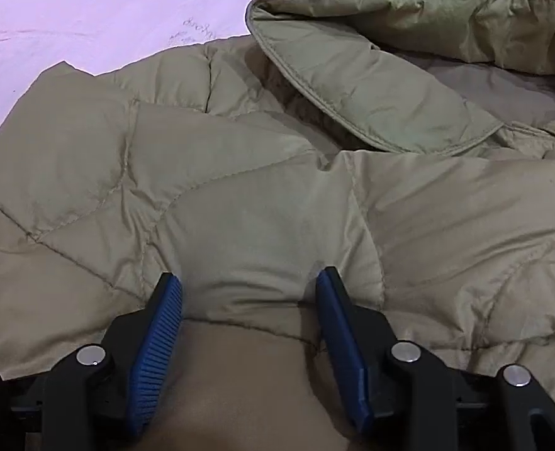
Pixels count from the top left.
Input: Point to a quilted jacket. Write 'missing' for anything that's not in the picture.
Output: x=279, y=212
Input: Locate a pink sheet and estimate the distance from the camera (cm). Write 'missing' for anything that's not in the picture.
Output: x=28, y=36, 28 cm
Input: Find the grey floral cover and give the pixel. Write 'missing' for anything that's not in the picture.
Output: missing
